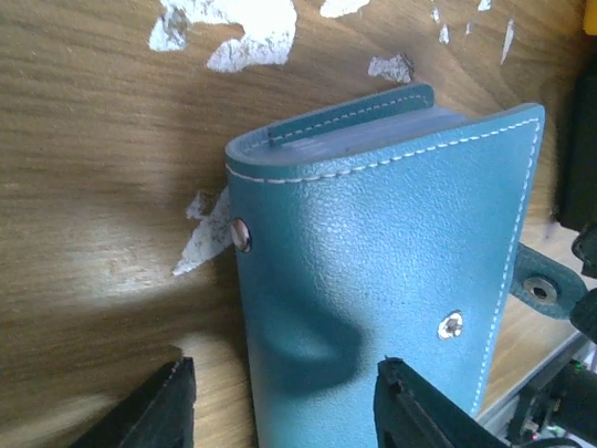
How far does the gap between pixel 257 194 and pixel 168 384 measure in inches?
1.55

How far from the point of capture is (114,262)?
0.249 ft

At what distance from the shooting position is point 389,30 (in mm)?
110

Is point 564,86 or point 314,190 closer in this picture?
point 314,190

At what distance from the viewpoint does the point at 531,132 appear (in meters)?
0.101

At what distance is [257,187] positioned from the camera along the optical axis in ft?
0.238

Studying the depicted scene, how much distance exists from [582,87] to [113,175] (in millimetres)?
232

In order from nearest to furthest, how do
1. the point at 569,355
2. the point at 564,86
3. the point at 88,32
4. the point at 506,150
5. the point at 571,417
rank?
1. the point at 88,32
2. the point at 506,150
3. the point at 564,86
4. the point at 571,417
5. the point at 569,355

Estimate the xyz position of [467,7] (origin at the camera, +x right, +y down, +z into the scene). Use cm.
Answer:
(5.0, -6.5, 13.2)

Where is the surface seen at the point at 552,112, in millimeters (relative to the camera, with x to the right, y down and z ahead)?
(121, -53, 212)

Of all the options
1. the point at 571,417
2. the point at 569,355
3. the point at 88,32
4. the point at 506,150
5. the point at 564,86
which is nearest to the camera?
the point at 88,32

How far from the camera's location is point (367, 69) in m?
0.109

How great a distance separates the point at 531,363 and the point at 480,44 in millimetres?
301

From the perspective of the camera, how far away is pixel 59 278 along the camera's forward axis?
0.229 ft

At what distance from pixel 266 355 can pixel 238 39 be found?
2.49 inches

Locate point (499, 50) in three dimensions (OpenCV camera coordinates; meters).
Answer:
(0.070, -0.061, 0.155)

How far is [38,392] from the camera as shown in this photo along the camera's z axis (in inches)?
2.86

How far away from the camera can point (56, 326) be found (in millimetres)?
72

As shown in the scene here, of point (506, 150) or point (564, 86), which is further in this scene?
point (564, 86)

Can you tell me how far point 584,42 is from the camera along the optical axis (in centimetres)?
21.3

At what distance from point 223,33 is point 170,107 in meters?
0.017

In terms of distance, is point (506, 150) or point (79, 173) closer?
point (79, 173)

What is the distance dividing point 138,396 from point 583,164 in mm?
251
